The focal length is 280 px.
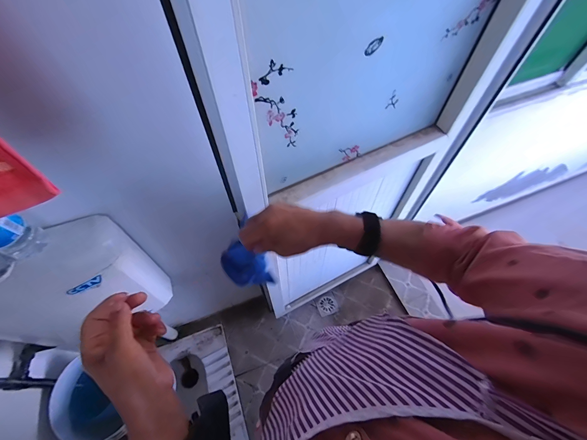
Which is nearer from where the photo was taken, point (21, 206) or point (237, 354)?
point (21, 206)

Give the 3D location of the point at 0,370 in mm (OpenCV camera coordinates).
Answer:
(-824, 424, 787)

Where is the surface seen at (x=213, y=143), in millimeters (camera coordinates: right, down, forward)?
(-119, -113, 415)

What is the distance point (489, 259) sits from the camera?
0.918 ft

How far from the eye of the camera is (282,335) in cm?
129.6

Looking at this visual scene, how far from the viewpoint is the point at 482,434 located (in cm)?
15.2

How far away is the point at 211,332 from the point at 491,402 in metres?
1.317

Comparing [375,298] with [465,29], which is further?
[375,298]

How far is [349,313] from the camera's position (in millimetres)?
1349

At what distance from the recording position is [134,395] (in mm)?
275

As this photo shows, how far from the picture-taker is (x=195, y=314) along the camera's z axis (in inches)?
51.32

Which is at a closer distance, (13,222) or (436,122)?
(13,222)

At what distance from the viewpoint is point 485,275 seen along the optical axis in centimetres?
26.8

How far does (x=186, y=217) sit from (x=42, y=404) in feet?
2.532

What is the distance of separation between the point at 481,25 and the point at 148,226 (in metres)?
0.801

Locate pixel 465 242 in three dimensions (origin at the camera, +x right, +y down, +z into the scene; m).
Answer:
(0.197, 0.026, 0.321)

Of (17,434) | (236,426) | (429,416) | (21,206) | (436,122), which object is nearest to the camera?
(429,416)

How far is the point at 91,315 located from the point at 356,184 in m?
0.549

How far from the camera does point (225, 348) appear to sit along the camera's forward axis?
1.267 m

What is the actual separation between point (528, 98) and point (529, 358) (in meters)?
1.112

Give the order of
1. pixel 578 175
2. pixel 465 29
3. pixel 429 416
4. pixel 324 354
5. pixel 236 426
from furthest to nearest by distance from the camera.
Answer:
pixel 578 175 → pixel 236 426 → pixel 465 29 → pixel 324 354 → pixel 429 416

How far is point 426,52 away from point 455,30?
60mm

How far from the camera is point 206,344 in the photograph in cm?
127.5
